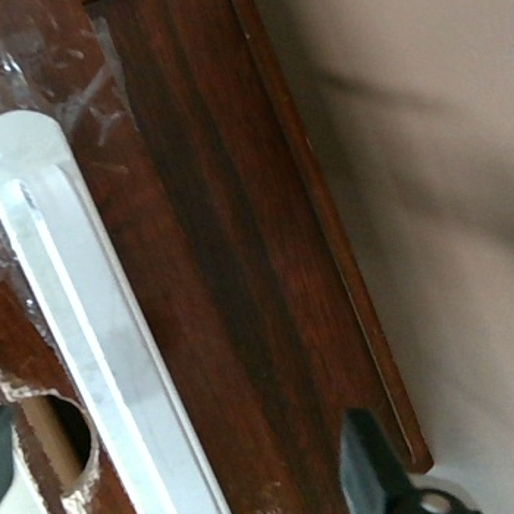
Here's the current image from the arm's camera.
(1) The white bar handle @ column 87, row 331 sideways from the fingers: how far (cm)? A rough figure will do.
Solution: 3 cm left
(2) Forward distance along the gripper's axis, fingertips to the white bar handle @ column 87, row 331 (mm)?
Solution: 47 mm
